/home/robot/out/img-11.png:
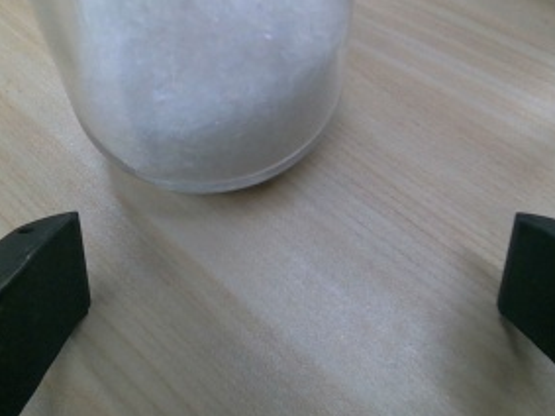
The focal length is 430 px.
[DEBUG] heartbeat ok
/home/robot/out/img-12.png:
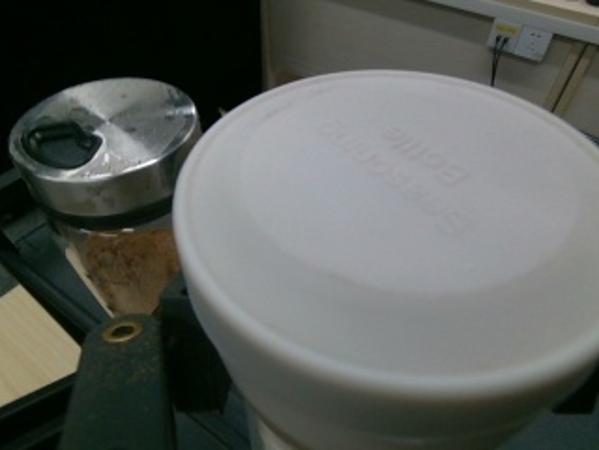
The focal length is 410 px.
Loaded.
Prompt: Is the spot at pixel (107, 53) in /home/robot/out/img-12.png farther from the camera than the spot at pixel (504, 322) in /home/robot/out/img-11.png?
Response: Yes.

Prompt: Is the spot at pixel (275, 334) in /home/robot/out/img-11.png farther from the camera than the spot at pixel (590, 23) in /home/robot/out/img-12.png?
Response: No.

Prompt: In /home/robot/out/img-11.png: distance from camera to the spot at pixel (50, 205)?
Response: 124mm.

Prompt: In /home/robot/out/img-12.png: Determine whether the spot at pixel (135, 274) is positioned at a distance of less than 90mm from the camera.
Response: No.

